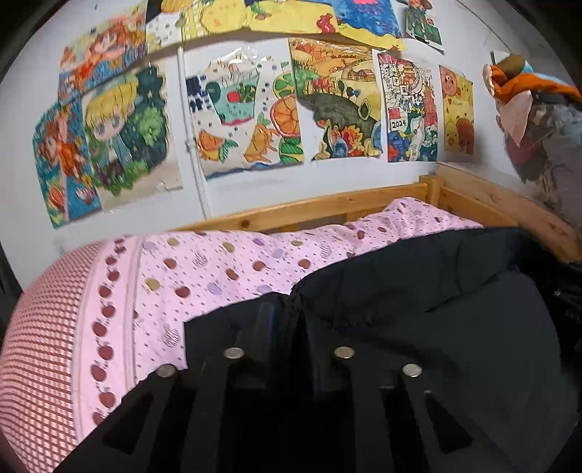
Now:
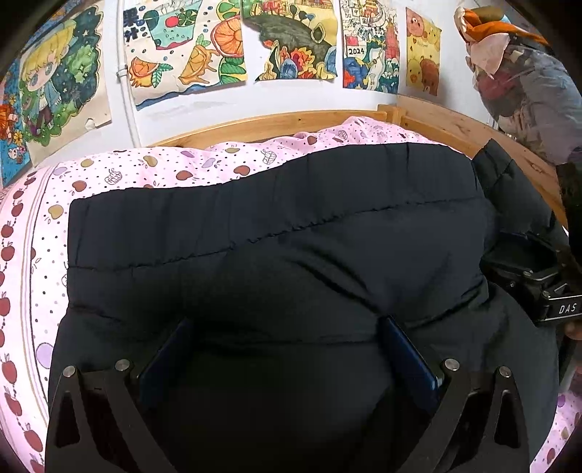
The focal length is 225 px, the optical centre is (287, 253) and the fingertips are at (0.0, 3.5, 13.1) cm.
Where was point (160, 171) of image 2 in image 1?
[237, 257]
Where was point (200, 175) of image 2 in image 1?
[271, 265]
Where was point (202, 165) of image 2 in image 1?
[272, 254]
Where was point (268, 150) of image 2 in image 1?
[325, 244]
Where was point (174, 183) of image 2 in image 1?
[251, 273]
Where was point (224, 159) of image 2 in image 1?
[290, 251]
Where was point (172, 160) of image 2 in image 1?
[247, 249]
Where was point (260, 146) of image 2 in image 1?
[318, 240]
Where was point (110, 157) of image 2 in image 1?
[193, 239]
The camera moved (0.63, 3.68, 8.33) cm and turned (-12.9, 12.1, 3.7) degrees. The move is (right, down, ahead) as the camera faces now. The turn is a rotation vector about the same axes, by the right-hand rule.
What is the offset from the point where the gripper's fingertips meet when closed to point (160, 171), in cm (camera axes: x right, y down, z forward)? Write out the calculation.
Same point in image 1: (237, 257)
Lens distortion: too large to triangulate
Depth by eye ≈ 20.8 cm
Right of the camera ≈ -14.1 cm
Down from the camera ≈ -9.0 cm
From the fingertips = (right, down, depth) − fingertips = (-14.1, -9.0, 20.8) − (0.0, 3.5, 13.1) = (-14.1, -12.5, 7.7) cm
Between the fingers? no
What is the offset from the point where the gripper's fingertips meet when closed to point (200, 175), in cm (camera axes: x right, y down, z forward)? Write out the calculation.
Same point in image 1: (271, 265)
Lens distortion: too large to triangulate
Depth by eye ≈ 21.9 cm
Right of the camera ≈ -9.3 cm
Down from the camera ≈ -8.3 cm
From the fingertips = (right, down, depth) − fingertips = (-9.3, -8.3, 21.9) − (0.0, 3.5, 13.1) = (-9.3, -11.8, 8.8) cm
Between the fingers? no
